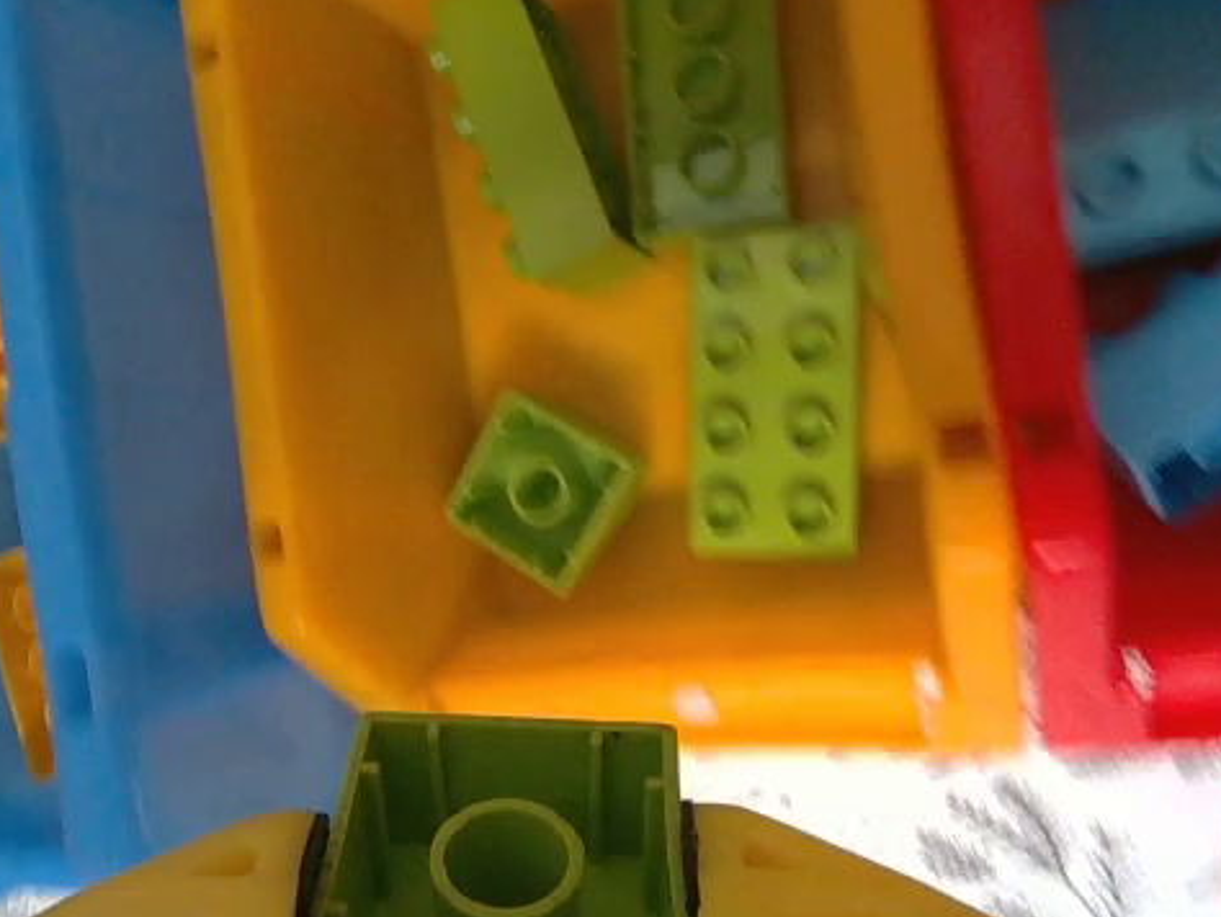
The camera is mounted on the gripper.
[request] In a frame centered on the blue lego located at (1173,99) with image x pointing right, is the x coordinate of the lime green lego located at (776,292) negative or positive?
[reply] negative
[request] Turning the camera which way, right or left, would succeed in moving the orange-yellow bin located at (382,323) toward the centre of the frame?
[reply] left
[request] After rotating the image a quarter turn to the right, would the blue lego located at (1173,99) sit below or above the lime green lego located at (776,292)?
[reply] below
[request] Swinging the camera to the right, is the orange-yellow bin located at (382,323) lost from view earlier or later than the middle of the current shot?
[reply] earlier
